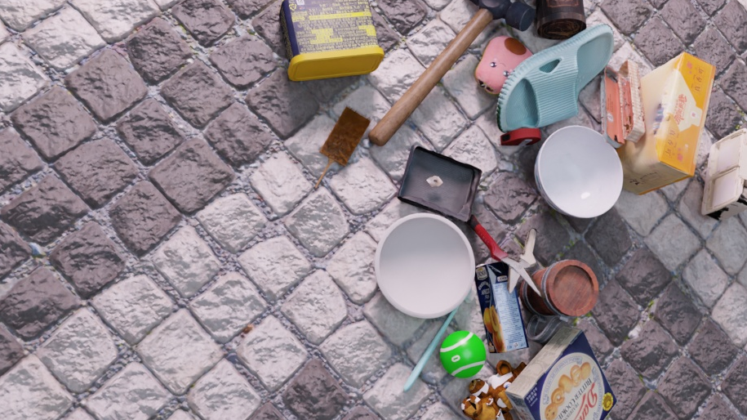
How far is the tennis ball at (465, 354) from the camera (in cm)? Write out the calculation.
Endpoints: (462, 330), (462, 378)
Real span ≈ 6.8 cm
Apparent span = 378 - 330 = 48 px
Focal length ≈ 750 px
Depth = focal length * real span / apparent span = 750 * 6.8 / 48 = 106.2 cm
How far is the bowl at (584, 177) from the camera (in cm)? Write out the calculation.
Endpoints: (579, 125), (579, 218)
Real span ≈ 14.5 cm
Apparent span = 218 - 125 = 93 px
Depth = focal length * real span / apparent span = 750 * 14.5 / 93 = 116.9 cm
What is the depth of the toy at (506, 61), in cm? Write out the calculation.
Endpoints: (518, 39), (479, 86)
Real span ≈ 9.6 cm
Apparent span = sqrt((518 - 479)^2 + (86 - 39)^2) = 61 px
Depth = focal length * real span / apparent span = 750 * 9.6 / 61 = 118.0 cm
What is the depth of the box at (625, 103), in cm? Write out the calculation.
Endpoints: (608, 66), (616, 148)
Real span ≈ 13.3 cm
Apparent span = sqrt((616 - 608)^2 + (148 - 66)^2) = 82 px
Depth = focal length * real span / apparent span = 750 * 13.3 / 82 = 121.6 cm
